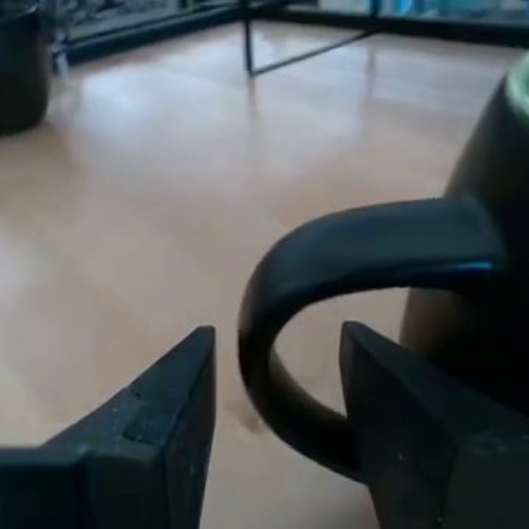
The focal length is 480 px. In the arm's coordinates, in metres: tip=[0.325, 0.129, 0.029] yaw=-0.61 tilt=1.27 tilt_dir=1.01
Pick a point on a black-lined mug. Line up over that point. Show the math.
Black-lined mug: at (504, 303)
Spot straight below the gripper: (296, 464)
Gap right in the image ≈ 0.039 m
Gap up in the image ≈ -0.017 m, ignoring height (the point only appears above the landing spot because of the viewpoint)
Image right, in the arm's axes = (cos(yaw), sin(yaw)) = (cos(-0.61), sin(-0.61)) = (0.820, -0.573)
Image up, in the arm's axes = (-sin(yaw), cos(yaw)) = (0.573, 0.820)
Move = gap right × image right + gap up × image up = 0.039 × (0.820, -0.573) + (-0.017) × (0.573, 0.820) = (0.022, -0.036) m
New position = tip + move = (0.325, 0.129) + (0.022, -0.036) = (0.347, 0.093) m
Distance to move = √(0.022² + (-0.036)²) = 0.042 m
Already lined up (within 0.02 m)? 0.042 ≥ 0.02, so no
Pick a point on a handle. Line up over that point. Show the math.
Handle: at (422, 243)
Spot straight below the gripper: (296, 464)
Gap right in the image ≈ 0.026 m
Gap up in the image ≈ -0.010 m, ignoring height (the point only appears above the landing spot because of the viewpoint)
Image right, in the arm's axes = (cos(yaw), sin(yaw)) = (cos(-0.61), sin(-0.61)) = (0.820, -0.573)
Image up, in the arm's axes = (-sin(yaw), cos(yaw)) = (0.573, 0.820)
Move = gap right × image right + gap up × image up = 0.026 × (0.820, -0.573) + (-0.010) × (0.573, 0.820) = (0.016, -0.023) m
New position = tip + move = (0.325, 0.129) + (0.016, -0.023) = (0.341, 0.106) m
Distance to move = √(0.016² + (-0.023)²) = 0.028 m
Already lined up (within 0.02 m)? 0.028 ≥ 0.02, so no
